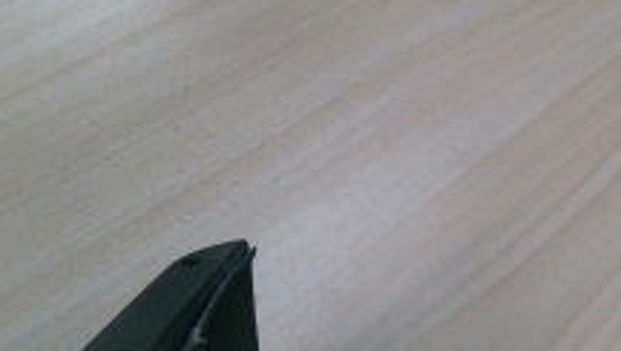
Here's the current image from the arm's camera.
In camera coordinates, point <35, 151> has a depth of 15.6 cm.
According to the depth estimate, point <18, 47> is 17.2 cm from the camera.
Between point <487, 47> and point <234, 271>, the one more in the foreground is point <234, 271>.
